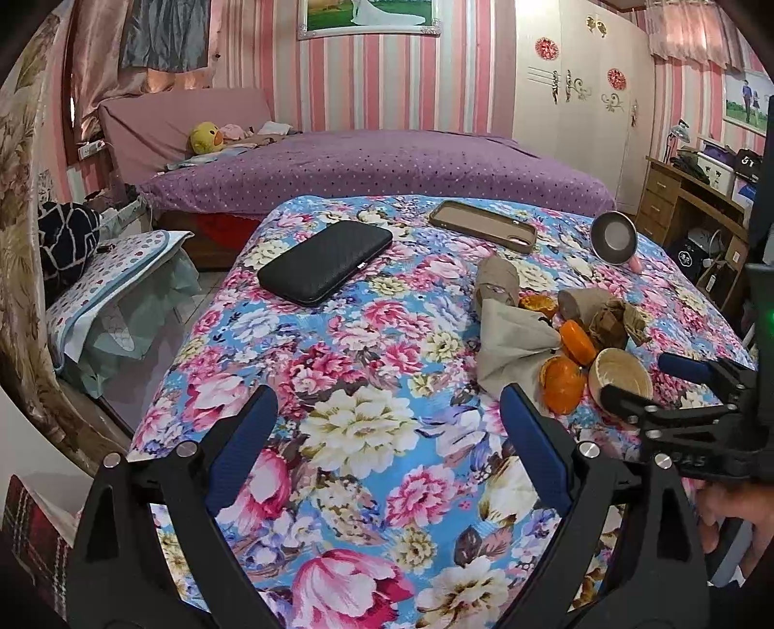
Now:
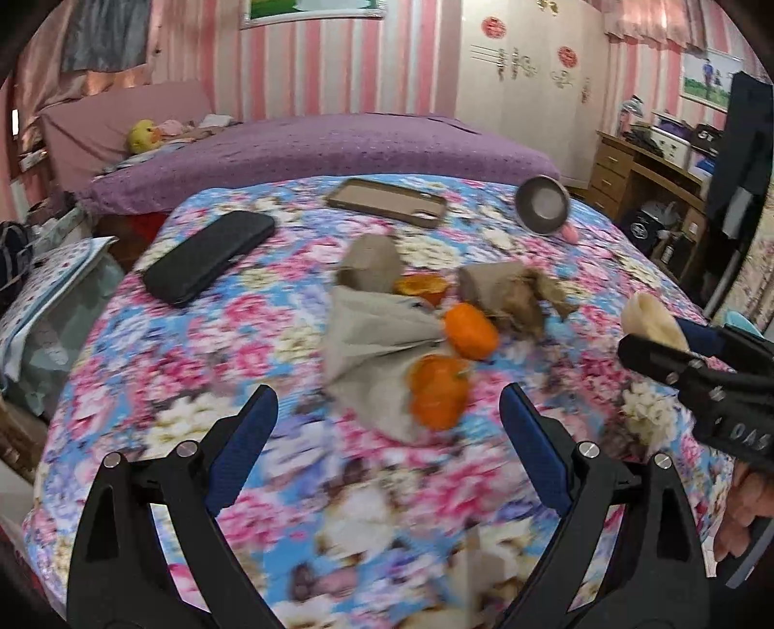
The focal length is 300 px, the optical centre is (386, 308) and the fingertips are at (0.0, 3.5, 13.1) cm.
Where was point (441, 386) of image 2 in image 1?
[566, 380]
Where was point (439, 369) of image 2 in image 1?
[567, 368]
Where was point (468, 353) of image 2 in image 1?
[577, 359]
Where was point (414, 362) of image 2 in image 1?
[543, 364]
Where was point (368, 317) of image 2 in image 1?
[514, 326]
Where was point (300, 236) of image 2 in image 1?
[416, 251]
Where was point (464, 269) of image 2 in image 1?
[567, 293]
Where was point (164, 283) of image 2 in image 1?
[290, 282]
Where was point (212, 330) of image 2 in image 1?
[355, 330]
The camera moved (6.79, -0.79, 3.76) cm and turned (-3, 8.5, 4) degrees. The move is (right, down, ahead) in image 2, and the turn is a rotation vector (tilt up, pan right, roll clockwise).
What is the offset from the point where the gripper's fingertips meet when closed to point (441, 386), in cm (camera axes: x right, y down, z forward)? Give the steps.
Same point in image 1: (566, 380)
Lens distortion: too large to triangulate
Estimated depth ≈ 14.1 cm
Right of the camera ≈ 2.7 cm
Down from the camera ≈ 3.8 cm
Offset = (right, down, depth) − fingertips = (2.7, 3.8, 14.1) − (0.0, 3.5, 13.1) = (2.7, 0.3, 1.0) cm
Between the fingers? maybe
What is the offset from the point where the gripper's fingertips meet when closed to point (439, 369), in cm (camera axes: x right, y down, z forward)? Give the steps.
Same point in image 1: (567, 368)
Lens distortion: too large to triangulate
Estimated depth ≈ 14.7 cm
Right of the camera ≈ 2.7 cm
Down from the camera ≈ 3.1 cm
Offset = (right, down, depth) − fingertips = (2.7, 3.1, 14.7) − (0.0, 3.5, 13.1) = (2.7, -0.4, 1.6) cm
Between the fingers? no
